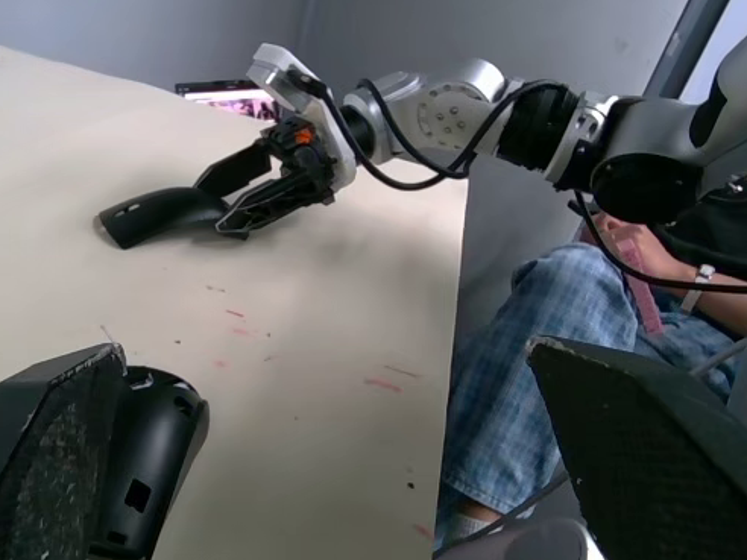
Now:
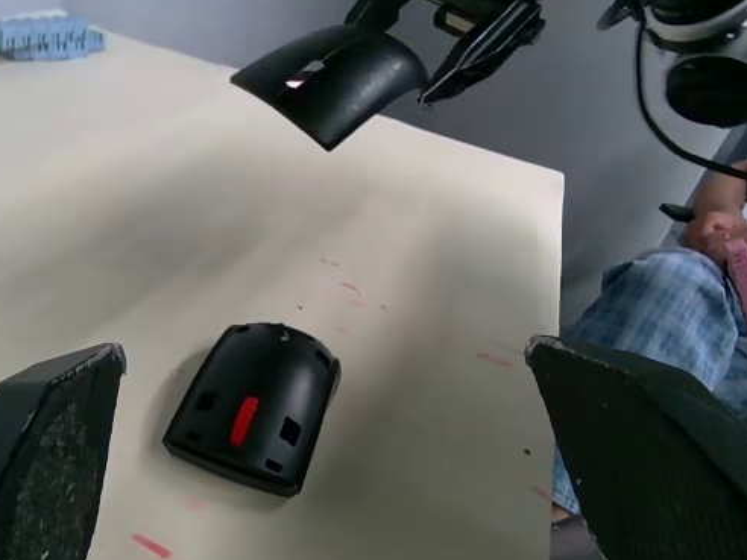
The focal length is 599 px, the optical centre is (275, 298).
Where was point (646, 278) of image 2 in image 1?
[549, 275]
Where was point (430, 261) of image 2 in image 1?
[322, 281]
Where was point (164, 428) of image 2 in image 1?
hidden
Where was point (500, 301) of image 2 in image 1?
[392, 319]
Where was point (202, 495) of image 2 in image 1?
out of view
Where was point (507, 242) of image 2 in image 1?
[404, 254]
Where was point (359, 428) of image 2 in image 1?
[232, 476]
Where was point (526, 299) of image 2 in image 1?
[419, 315]
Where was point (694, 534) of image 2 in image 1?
on the gripper
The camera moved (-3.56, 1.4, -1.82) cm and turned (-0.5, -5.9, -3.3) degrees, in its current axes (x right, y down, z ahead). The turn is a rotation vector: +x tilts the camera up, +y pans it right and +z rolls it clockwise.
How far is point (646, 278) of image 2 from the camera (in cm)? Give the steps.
In image 1: (549, 275)
Lens distortion: small
With the camera's turn undone = (549, 275) rotated by (0.5, 5.9, 3.3) degrees = (629, 287)
Parallax in x = 629 - 646 = -17 px
Pixels from centre = 629 - 275 = 354 px
Depth = (focal length · move right - pixels from centre · move ahead) / parallax = (599 · (-3.56) - 354 · (-1.82)) / (-17) = (-2132.44 - (-644.28)) / (-17) = -1488.16 / (-17) = 87.5 cm
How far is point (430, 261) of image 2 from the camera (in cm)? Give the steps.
In image 1: (322, 281)
Lens distortion: small
With the camera's turn undone = (322, 281) rotated by (0.5, 5.9, 3.3) degrees = (386, 280)
Parallax in x = 386 - 430 = -44 px
Pixels from centre = 386 - 275 = 111 px
Depth = (focal length · move right - pixels from centre · move ahead) / parallax = (599 · (-3.56) - 111 · (-1.82)) / (-44) = (-2132.44 - (-202.02)) / (-44) = -1930.42 / (-44) = 43.9 cm
